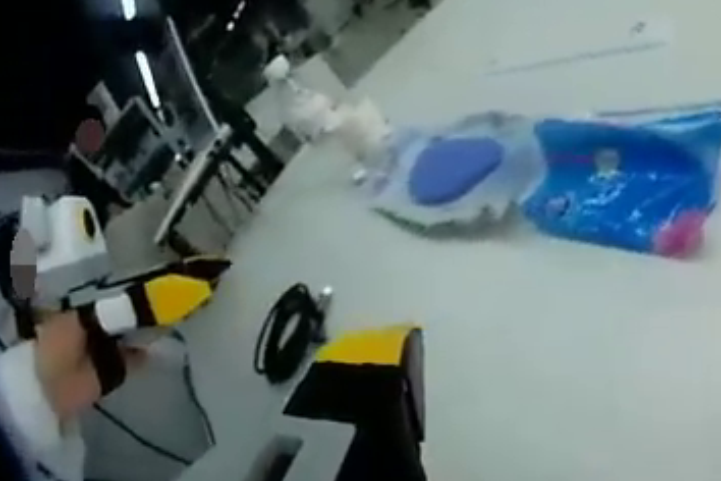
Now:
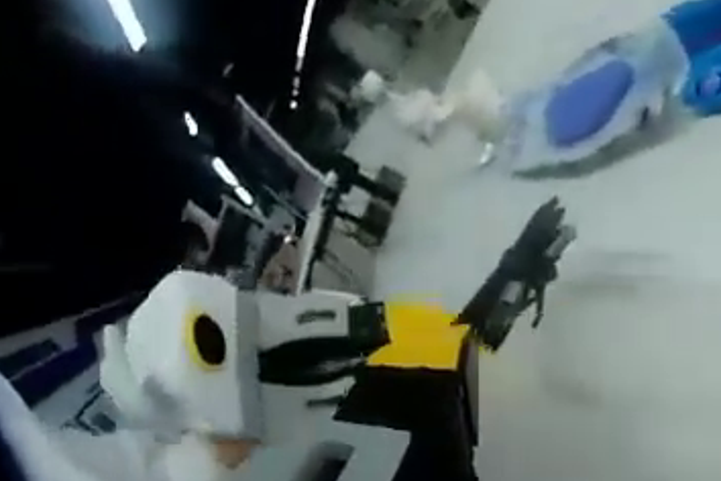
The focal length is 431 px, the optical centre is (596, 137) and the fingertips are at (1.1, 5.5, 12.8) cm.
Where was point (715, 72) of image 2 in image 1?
[564, 196]
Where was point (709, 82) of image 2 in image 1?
[554, 204]
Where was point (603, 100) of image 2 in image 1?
[466, 174]
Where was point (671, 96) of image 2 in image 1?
[516, 203]
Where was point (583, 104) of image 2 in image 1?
[448, 169]
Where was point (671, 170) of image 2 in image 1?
[494, 272]
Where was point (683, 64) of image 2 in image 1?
[538, 175]
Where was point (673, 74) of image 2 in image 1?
[527, 180]
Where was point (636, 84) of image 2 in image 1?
[498, 171]
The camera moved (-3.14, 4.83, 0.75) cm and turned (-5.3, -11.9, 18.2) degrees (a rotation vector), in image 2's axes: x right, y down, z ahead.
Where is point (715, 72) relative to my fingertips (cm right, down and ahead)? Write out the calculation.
Same point in image 1: (564, 196)
Lens distortion: small
With the camera's turn undone = (564, 196) rotated by (5.3, 11.9, -18.2) degrees = (666, 150)
Shift in y = 150 - 72 = 78 px
Pixels from centre = 150 - 137 = 13 px
Depth = (focal length * move down - pixels from centre * move ahead) / shift = (431 * 4.83 - 13 * 0.75) / 78 = (2081.73 - 9.75) / 78 = 2071.98 / 78 = 26.6 cm
Right of the camera: about 7.6 cm
Down from the camera: about -4.2 cm
Offset = (right, down, depth) - fingertips = (7.6, -4.2, 26.6) - (1.1, 5.5, 12.8) = (6.5, -9.7, 13.8) cm
Would the fingertips close on that exact spot? no
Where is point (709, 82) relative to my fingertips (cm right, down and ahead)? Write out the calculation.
Same point in image 1: (554, 204)
Lens distortion: small
With the camera's turn undone = (554, 204) rotated by (5.3, 11.9, -18.2) degrees = (659, 160)
Shift in y = 160 - 82 = 78 px
Pixels from centre = 160 - 137 = 23 px
Depth = (focal length * move down - pixels from centre * move ahead) / shift = (431 * 4.83 - 23 * 0.75) / 78 = (2081.73 - 17.25) / 78 = 2064.48 / 78 = 26.5 cm
Right of the camera: about 7.1 cm
Down from the camera: about -3.5 cm
Offset = (right, down, depth) - fingertips = (7.1, -3.5, 26.5) - (1.1, 5.5, 12.8) = (6.0, -9.0, 13.7) cm
Would the fingertips close on that exact spot? no
